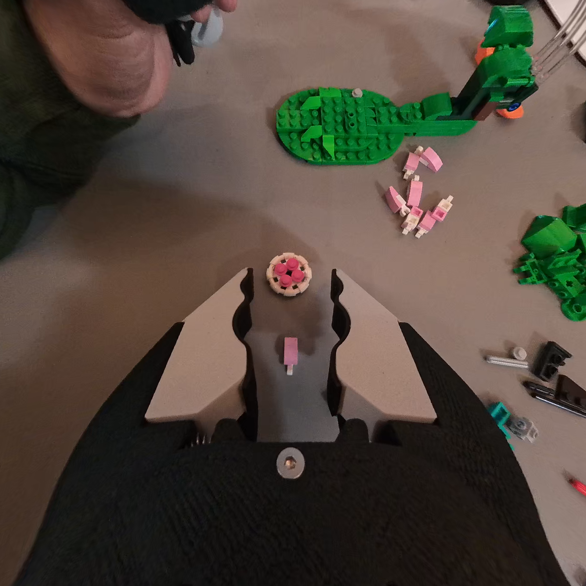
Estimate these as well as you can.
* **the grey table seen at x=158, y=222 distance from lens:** 16.9 cm
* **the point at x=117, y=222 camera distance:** 16.8 cm
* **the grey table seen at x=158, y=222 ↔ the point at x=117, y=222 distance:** 2.8 cm
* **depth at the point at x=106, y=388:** 14.7 cm
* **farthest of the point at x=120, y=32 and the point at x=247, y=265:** The point at x=247, y=265
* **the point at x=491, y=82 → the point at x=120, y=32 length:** 19.6 cm
